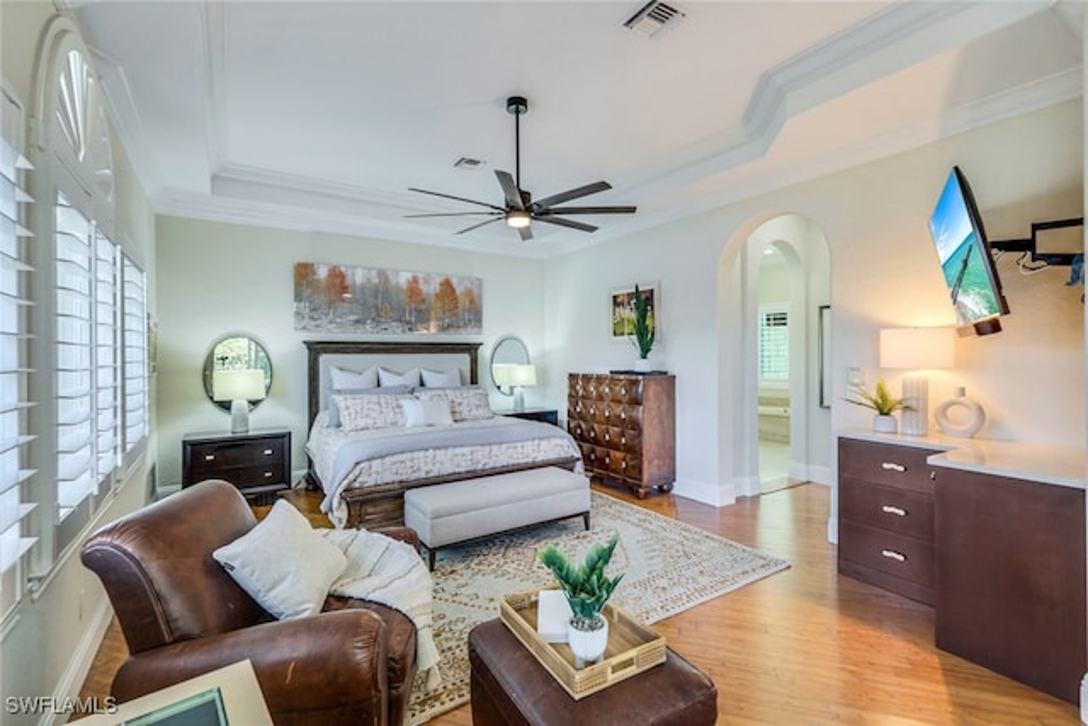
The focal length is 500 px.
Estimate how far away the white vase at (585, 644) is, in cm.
146.4
